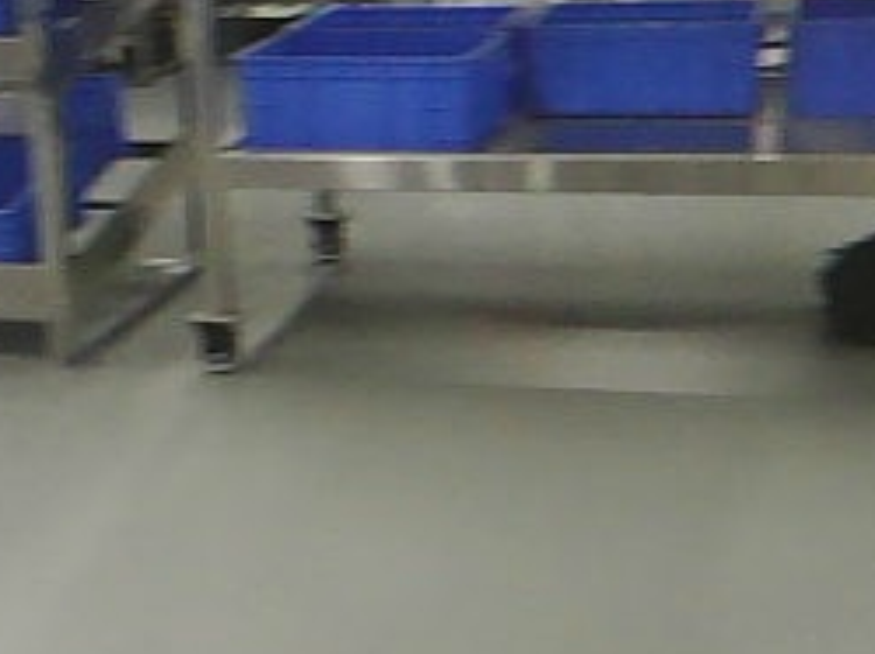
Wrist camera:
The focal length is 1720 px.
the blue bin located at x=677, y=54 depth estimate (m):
2.98
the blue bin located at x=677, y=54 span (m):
0.38
